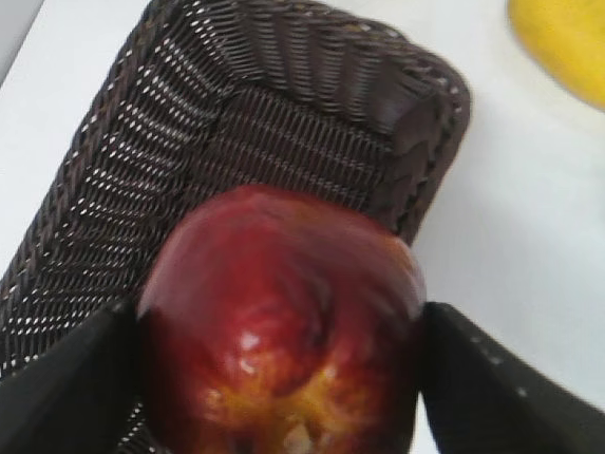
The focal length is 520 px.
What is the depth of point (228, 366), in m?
0.09
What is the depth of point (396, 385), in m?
0.10
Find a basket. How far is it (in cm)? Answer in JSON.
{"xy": [110, 174], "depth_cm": 34.2}
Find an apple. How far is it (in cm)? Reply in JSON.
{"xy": [283, 333], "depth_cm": 9.0}
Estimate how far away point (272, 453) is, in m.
0.09
